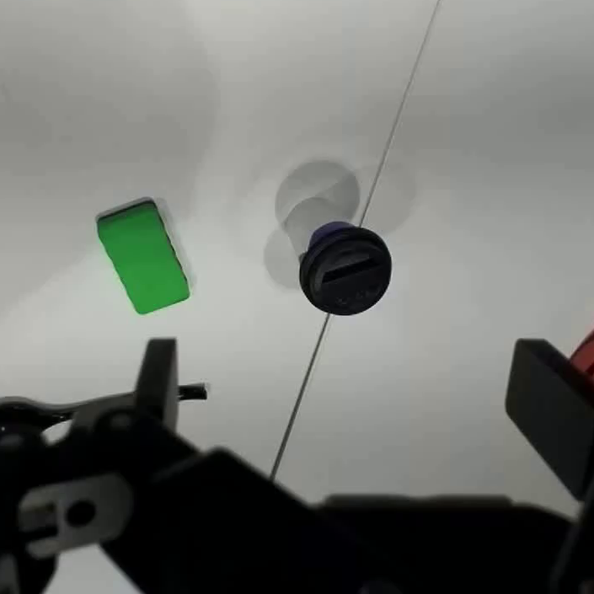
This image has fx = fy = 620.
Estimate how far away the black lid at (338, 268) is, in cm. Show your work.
Actual size ≈ 7.9 cm
Edge pixels: (301, 256), (388, 284)
Size in the image = √((388 − 301)² + (284 − 256)²) = 91 px
Depth = focal length × actual size ÷ size in the image = 620 × 7.9 ÷ 91 = 53.8 cm
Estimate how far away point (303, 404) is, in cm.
73.7
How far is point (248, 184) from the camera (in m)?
0.562
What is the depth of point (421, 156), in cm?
58.2
